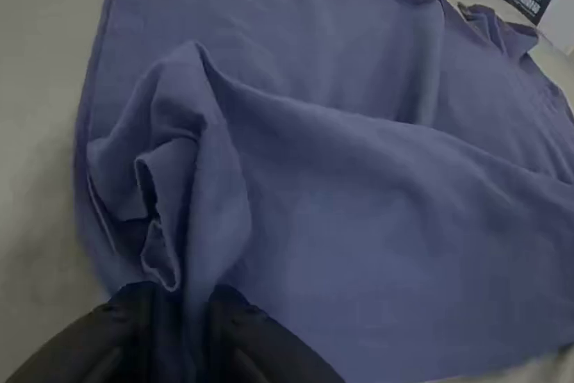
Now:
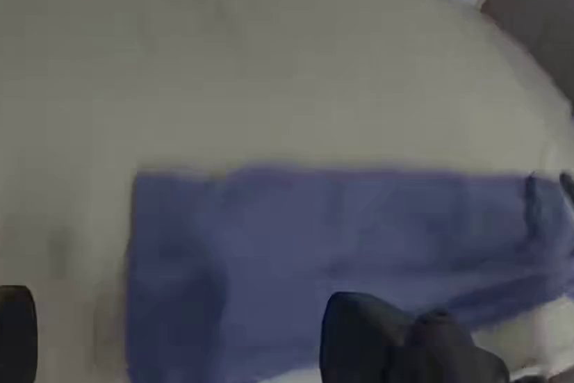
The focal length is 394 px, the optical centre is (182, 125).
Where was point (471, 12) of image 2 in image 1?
[566, 61]
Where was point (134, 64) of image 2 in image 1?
out of view
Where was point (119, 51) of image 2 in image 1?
out of view
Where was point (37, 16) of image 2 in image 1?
out of view
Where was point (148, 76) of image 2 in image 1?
out of view
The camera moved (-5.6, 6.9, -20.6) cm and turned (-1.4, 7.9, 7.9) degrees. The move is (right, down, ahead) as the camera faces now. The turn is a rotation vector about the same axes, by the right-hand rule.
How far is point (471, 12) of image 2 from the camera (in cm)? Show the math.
Same point in image 1: (566, 61)
Lens distortion: too large to triangulate
Depth ≈ 105.4 cm
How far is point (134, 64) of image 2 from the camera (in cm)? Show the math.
Same point in image 1: out of view, so can't triangulate
Depth ≈ 32.4 cm
